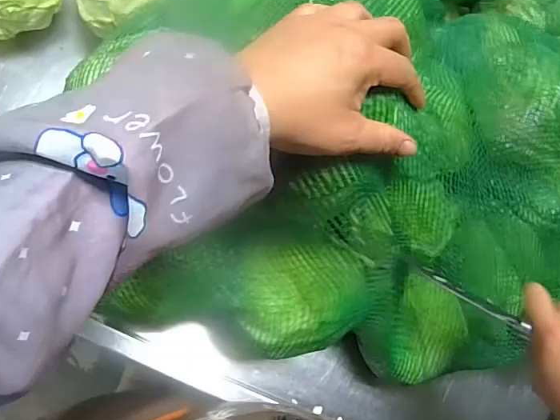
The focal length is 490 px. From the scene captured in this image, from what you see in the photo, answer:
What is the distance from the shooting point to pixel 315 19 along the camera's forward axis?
0.892ft

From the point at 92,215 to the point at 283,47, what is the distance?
13.5cm

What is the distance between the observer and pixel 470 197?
19.32 inches

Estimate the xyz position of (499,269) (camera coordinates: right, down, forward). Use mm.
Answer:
(231, 56, 479)

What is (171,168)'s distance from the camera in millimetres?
182

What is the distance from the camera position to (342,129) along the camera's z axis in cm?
25.8

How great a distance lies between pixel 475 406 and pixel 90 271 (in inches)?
21.48

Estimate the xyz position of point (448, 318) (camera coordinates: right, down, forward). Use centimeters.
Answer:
(16.5, 10.0, 45.0)

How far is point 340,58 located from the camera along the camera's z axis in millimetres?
246

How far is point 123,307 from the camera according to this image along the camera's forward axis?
39.6cm

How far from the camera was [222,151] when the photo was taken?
0.190 m

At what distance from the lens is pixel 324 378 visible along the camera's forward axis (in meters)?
0.512

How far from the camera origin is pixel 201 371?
1.536 ft

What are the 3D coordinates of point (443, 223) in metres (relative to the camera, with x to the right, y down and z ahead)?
(0.166, 0.010, 0.480)
